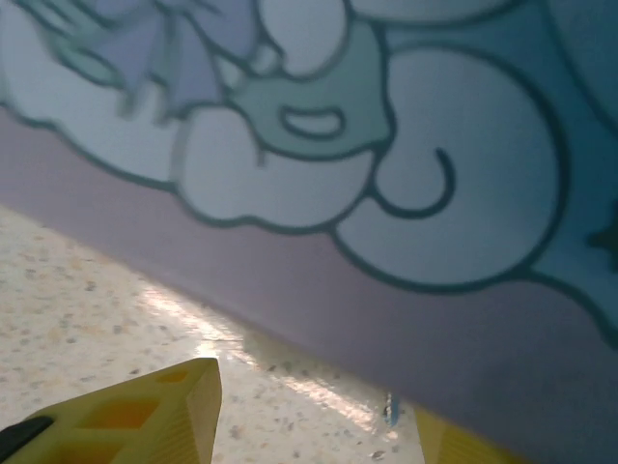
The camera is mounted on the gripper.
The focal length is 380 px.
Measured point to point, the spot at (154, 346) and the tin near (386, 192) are 115 millimeters apart.
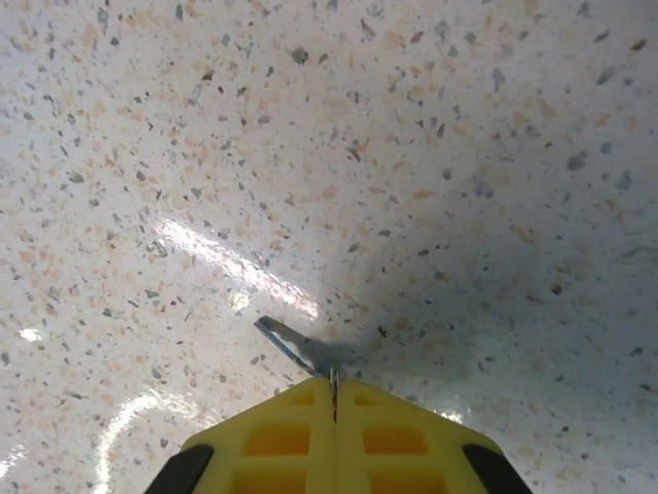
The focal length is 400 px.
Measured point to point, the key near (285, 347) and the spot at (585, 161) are 82 millimeters apart.
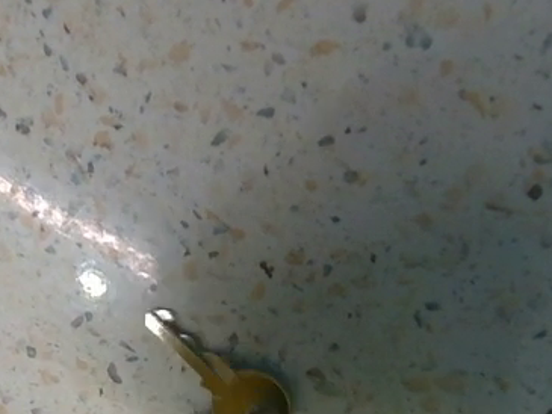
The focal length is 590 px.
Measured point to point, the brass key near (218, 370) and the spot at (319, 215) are 33 millimeters apart.
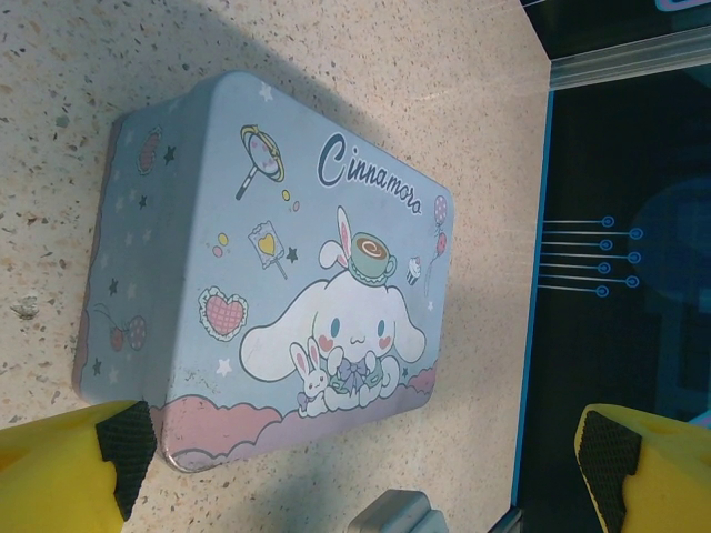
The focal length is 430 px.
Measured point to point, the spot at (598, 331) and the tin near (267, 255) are 673 millimeters apart.
